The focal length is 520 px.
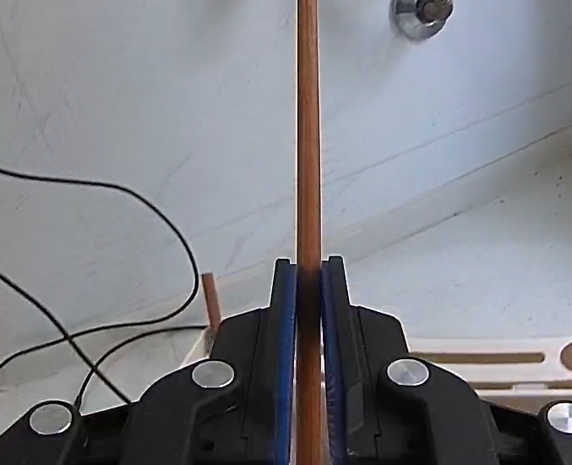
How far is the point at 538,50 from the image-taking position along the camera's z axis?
0.537m

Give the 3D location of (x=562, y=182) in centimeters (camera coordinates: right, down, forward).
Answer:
(34.2, -5.3, 58.0)

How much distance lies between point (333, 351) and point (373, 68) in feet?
1.458

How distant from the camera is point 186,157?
18.99 inches

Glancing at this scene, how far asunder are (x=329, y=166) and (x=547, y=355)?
0.352m

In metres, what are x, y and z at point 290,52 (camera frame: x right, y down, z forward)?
(0.003, -0.165, 0.460)

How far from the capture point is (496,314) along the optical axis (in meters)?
0.455

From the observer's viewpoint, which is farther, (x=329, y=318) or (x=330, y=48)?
(x=330, y=48)

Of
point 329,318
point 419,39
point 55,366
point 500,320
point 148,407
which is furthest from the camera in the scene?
point 55,366

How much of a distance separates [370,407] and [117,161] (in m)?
0.430

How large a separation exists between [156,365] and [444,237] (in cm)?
34.2

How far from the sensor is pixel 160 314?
55.8cm

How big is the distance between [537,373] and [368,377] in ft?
0.511

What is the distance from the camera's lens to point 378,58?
48.7 centimetres

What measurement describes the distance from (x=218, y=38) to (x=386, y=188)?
0.246 metres

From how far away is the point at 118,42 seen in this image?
1.351 ft

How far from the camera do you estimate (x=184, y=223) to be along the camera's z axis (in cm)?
51.5

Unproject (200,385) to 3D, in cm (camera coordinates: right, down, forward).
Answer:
(-1.4, 2.5, 8.2)

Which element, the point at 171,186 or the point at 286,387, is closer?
the point at 286,387

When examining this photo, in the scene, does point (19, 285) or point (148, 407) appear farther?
point (19, 285)

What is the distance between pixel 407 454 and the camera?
7.3 cm

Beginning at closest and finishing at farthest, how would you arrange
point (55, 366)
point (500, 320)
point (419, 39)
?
point (500, 320) < point (419, 39) < point (55, 366)

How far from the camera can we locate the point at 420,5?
1.482ft
